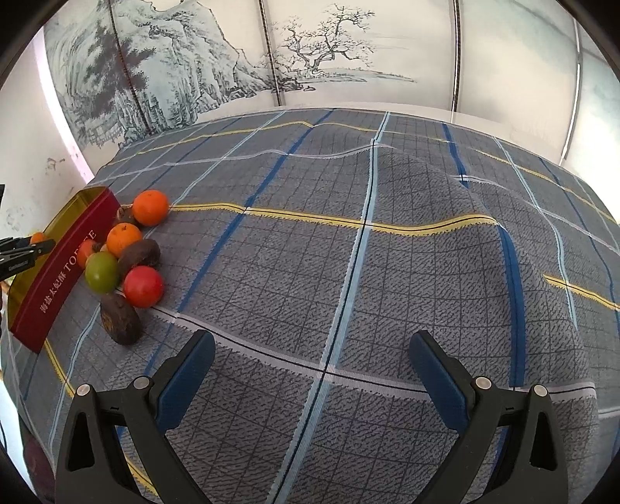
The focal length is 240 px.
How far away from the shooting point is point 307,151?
267 millimetres

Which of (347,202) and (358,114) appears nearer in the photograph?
(347,202)

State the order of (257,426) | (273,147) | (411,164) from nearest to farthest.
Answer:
(257,426) < (411,164) < (273,147)

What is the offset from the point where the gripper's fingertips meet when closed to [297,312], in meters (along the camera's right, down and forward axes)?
(-0.009, -0.008, 0.005)

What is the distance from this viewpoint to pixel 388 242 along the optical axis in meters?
0.160

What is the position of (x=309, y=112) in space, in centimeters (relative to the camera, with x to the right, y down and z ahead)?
(-0.2, -28.9, 39.5)

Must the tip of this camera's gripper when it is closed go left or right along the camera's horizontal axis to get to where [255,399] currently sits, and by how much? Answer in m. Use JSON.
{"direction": "left", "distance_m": 0.029}

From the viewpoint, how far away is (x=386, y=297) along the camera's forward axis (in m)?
0.133

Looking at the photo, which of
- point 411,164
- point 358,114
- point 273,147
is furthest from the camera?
point 358,114

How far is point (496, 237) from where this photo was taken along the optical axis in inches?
4.50

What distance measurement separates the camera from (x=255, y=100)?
57.0 cm

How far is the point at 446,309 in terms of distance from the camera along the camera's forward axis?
12.0cm

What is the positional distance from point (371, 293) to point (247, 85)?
0.696 meters

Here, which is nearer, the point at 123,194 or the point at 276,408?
the point at 276,408

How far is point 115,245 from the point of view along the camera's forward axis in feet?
0.530

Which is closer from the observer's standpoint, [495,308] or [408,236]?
[495,308]

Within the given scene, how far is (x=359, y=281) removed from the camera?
0.143m

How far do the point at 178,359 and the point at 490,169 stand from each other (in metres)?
0.344

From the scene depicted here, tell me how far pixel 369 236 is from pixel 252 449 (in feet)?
0.497

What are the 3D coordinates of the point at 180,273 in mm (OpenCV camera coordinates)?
(-100, 8, 164)

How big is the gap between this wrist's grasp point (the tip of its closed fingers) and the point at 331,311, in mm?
14

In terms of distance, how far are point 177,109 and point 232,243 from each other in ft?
2.407

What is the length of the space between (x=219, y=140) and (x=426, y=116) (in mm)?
386

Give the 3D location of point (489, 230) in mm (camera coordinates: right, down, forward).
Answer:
(113, -21, 119)

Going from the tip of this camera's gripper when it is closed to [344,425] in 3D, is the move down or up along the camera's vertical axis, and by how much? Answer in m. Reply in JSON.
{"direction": "down", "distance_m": 0.039}

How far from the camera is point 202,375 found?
0.089m

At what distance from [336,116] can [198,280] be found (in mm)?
357
